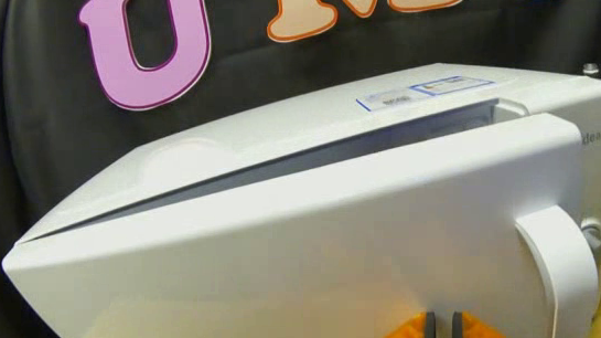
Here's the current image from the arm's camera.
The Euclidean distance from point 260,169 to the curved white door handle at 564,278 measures 130 millimetres.
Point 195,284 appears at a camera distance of 122 millimetres.
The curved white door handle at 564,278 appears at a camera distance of 93 millimetres.
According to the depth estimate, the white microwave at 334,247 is 114 millimetres from the camera.
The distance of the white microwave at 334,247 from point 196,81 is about 526 millimetres.
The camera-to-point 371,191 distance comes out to 108 millimetres.
